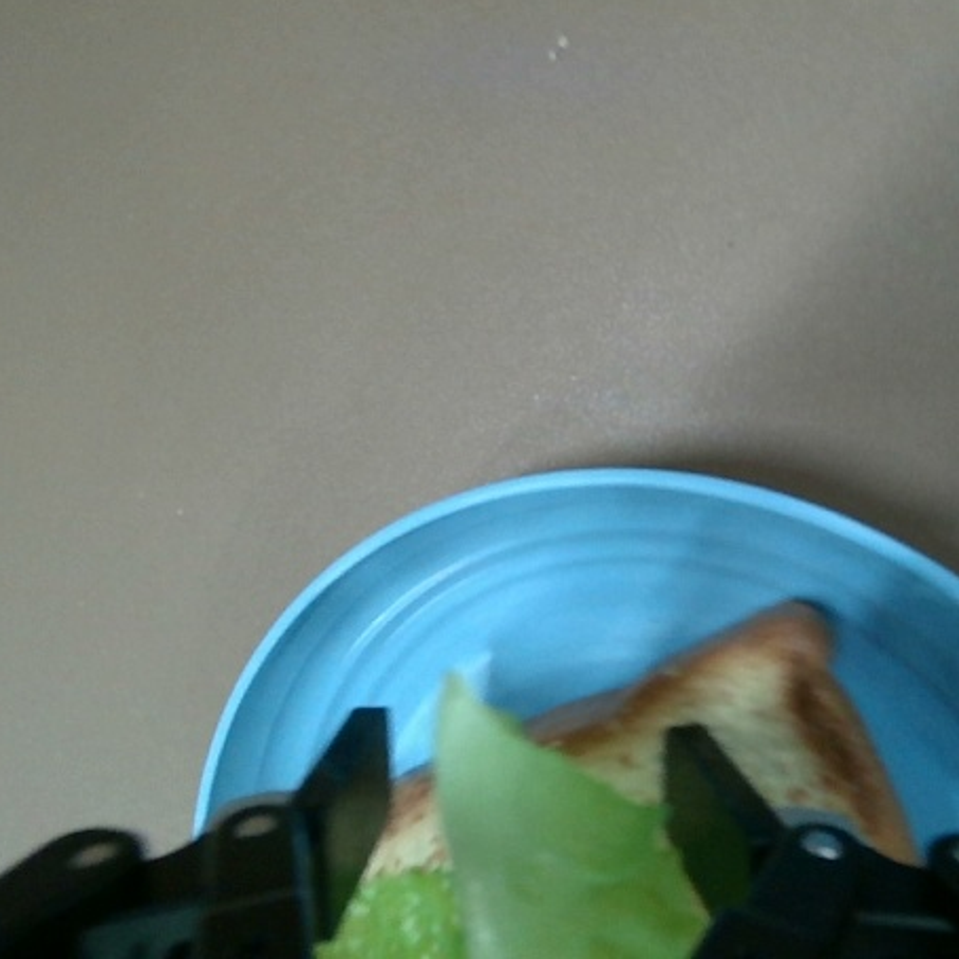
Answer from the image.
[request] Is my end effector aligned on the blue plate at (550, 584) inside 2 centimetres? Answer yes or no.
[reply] no
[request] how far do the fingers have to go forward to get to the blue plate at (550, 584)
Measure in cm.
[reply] 1.1 centimetres
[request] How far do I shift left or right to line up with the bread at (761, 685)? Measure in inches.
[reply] right by 1.5 inches
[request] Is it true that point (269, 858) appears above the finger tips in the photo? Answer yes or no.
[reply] no
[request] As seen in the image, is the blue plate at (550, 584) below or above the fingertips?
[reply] above
